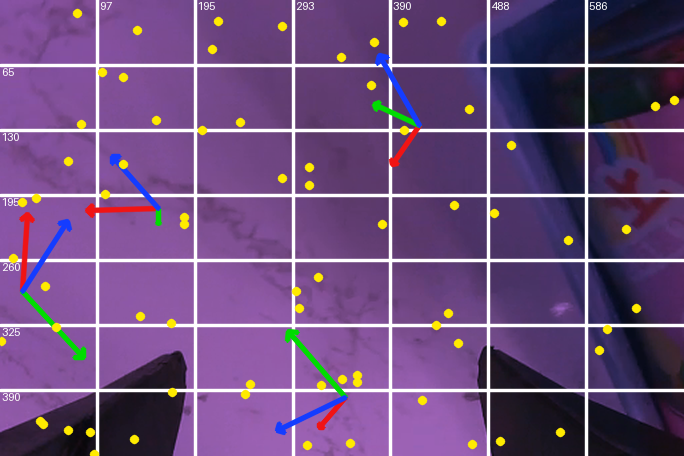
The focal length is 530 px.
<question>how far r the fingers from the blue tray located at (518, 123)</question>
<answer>Approx. 8.3cm</answer>
